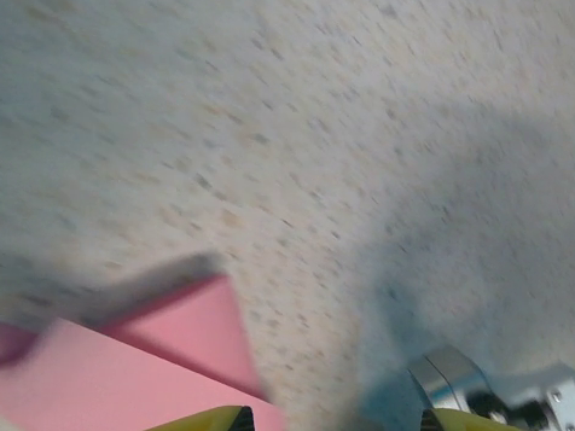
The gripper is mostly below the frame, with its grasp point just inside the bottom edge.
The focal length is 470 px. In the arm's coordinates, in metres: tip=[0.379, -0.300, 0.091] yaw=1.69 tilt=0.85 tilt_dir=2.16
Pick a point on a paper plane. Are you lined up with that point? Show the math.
Paper plane: at (102, 378)
Where the gripper would land if lowered vertically: (159, 341)
Gap right in the image ≈ -0.018 m
Gap up in the image ≈ -0.008 m
Image right, in the arm's axes = (cos(yaw), sin(yaw)) = (cos(1.69), sin(1.69)) = (-0.119, 0.993)
Image up, in the arm's axes = (-sin(yaw), cos(yaw)) = (-0.993, -0.119)
Move = gap right * image right + gap up * image up = -0.018 * (-0.119, 0.993) + (-0.008) * (-0.993, -0.119) = (0.010, -0.017) m
New position = tip + move = (0.379, -0.300) + (0.010, -0.017) = (0.389, -0.317) m
Length of the move = sqrt(0.010^2 + (-0.017)^2) = 0.01972 m
Lined up (within 0.02 m)? 0.01972 < 0.02, so yes
